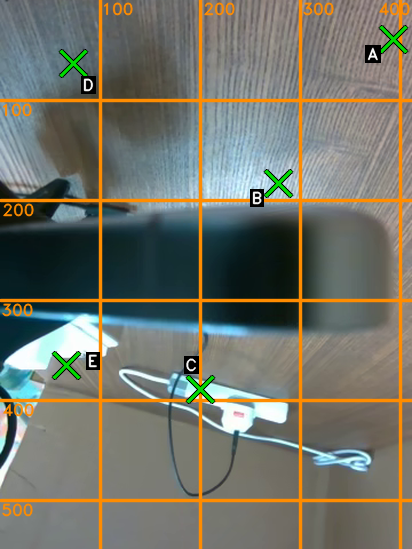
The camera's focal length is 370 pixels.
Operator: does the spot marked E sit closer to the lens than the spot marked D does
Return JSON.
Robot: {"result": false}
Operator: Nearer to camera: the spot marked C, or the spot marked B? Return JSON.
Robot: {"result": "spot marked B"}
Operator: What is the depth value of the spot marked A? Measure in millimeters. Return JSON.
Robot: {"result_mm": 157}
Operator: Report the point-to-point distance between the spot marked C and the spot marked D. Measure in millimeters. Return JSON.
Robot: {"result_mm": 524}
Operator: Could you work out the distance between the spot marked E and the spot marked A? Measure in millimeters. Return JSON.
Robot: {"result_mm": 784}
